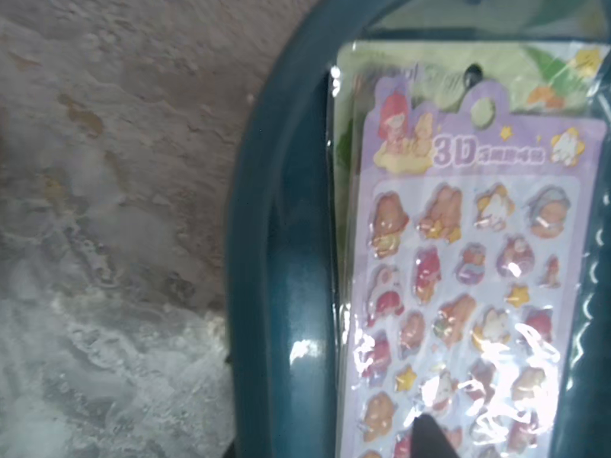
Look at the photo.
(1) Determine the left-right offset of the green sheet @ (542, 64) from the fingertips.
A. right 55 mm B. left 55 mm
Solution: A
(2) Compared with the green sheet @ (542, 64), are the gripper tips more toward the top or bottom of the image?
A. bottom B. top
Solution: A
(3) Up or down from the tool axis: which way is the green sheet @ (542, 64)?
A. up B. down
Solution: A
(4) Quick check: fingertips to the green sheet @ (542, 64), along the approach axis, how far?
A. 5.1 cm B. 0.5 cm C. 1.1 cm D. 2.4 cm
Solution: A
